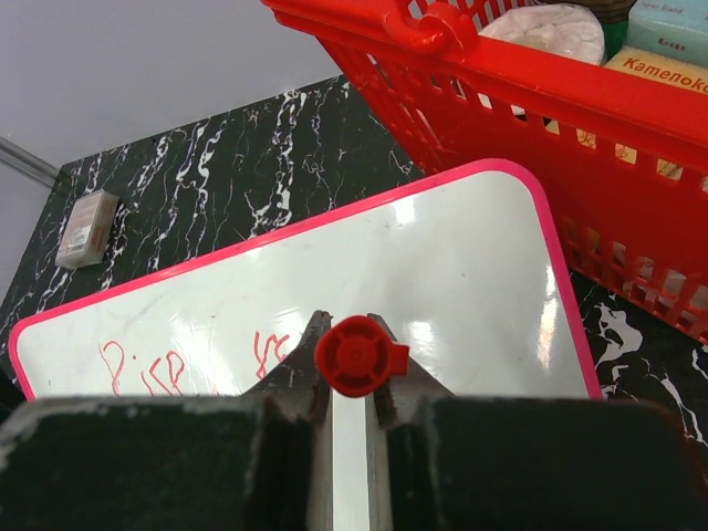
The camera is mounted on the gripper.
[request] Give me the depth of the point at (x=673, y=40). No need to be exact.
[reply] Roughly 10 in.
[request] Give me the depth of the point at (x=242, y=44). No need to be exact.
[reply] Roughly 21 in.
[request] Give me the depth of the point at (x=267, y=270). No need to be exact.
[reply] Roughly 9 in.
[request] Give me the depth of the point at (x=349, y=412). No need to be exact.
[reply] Roughly 9 in.
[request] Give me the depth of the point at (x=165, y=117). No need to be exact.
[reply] Roughly 26 in.
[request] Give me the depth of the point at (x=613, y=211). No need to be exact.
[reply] Roughly 8 in.
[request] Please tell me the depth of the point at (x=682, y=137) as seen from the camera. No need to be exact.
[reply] Roughly 5 in.
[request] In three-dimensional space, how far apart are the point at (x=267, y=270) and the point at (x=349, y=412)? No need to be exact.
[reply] Roughly 4 in.
